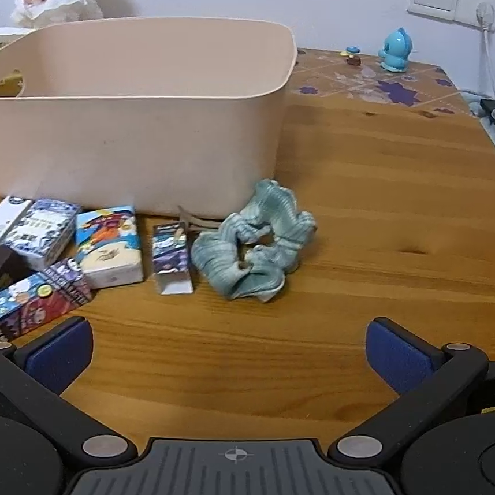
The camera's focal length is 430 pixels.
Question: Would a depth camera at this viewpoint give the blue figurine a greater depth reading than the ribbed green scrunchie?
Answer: yes

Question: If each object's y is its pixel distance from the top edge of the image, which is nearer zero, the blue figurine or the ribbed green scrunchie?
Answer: the blue figurine

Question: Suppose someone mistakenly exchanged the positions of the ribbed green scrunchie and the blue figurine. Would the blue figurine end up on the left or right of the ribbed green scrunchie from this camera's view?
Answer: left

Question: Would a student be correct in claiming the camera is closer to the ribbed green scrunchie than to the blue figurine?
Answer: yes

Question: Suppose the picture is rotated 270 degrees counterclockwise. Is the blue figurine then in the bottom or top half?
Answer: bottom

